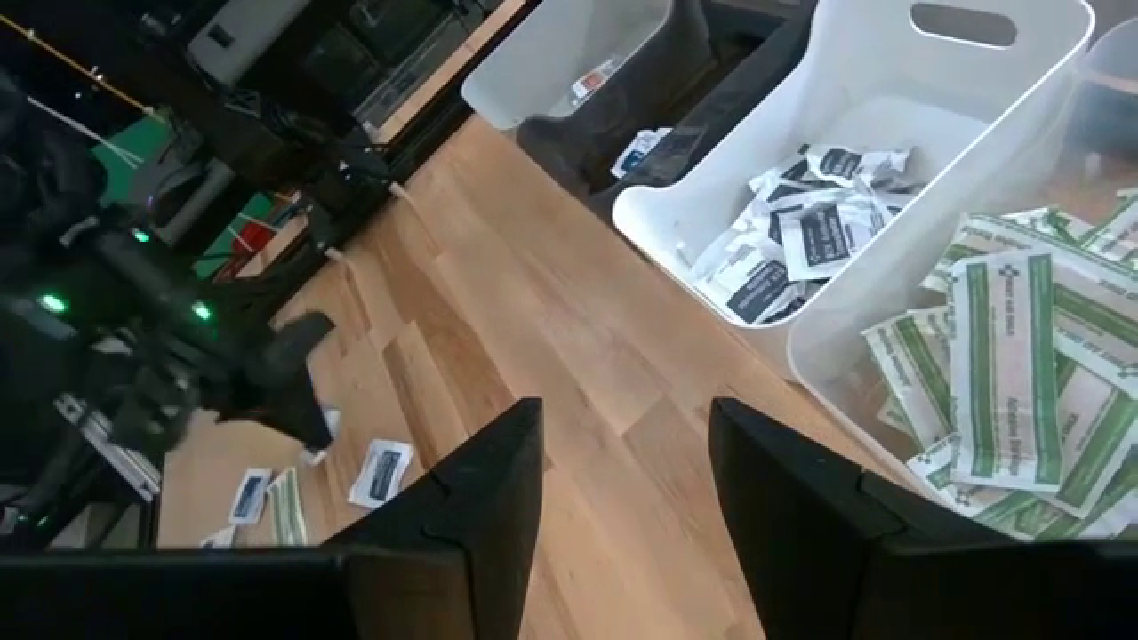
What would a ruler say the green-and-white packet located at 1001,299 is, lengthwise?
I'd say 8.7 centimeters.
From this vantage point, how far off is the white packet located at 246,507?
The depth is 52.3 centimeters.
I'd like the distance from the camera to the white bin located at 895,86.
Depth: 34.3 centimeters.
